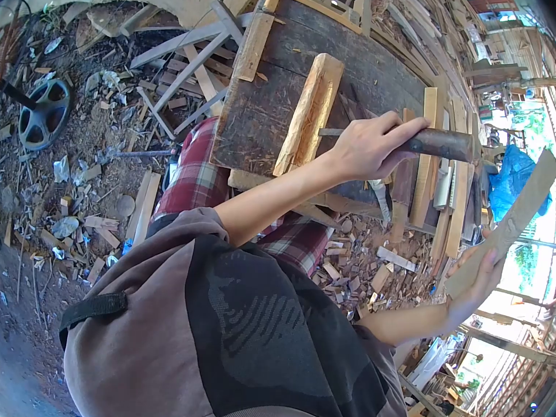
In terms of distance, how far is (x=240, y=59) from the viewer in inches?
12.14

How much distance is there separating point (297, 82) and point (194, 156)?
0.975 feet

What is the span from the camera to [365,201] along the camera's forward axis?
458 millimetres

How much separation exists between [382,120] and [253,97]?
8.31 inches

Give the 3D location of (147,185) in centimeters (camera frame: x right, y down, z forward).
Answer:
(-58.4, -11.0, 87.6)

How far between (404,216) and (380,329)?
0.889ft

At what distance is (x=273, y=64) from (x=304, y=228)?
431 mm

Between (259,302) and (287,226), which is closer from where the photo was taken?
(259,302)

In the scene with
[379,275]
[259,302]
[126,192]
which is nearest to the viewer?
[259,302]

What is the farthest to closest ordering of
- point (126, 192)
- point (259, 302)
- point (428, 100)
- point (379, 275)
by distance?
point (379, 275) → point (126, 192) → point (428, 100) → point (259, 302)

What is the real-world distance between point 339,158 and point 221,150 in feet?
0.585

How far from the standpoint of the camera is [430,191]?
0.504 meters

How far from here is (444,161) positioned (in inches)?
20.94

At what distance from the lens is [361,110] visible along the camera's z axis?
16.43 inches

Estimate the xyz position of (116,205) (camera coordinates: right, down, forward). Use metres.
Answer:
(-0.718, -0.021, 0.810)

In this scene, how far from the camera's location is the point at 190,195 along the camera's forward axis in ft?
1.500

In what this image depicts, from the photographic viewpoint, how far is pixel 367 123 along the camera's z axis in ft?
0.803

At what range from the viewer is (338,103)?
0.397 m

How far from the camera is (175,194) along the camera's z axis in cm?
45.0

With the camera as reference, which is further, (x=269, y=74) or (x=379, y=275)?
(x=379, y=275)

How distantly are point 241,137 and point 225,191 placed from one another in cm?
19.3

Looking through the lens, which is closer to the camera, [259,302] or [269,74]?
[259,302]

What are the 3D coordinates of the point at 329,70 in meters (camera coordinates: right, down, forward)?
(0.095, -0.250, 0.340)
